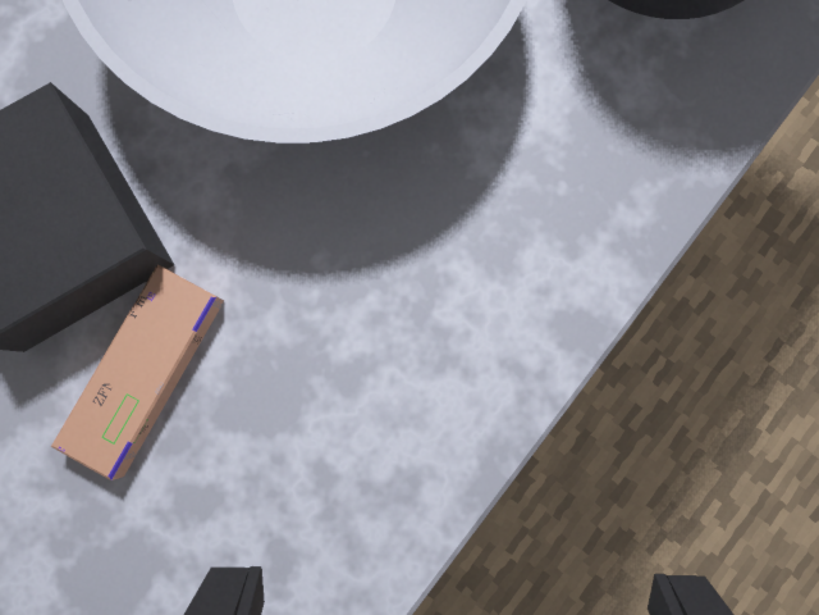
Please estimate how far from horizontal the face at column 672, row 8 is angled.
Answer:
Approximately 88 degrees.
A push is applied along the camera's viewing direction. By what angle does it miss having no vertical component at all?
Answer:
Approximately 83 degrees.
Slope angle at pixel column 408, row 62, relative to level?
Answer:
Approximately 42 degrees.
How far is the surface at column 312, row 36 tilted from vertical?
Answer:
Approximately 90 degrees.
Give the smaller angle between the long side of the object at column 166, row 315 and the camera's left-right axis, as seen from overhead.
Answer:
Approximately 62 degrees.
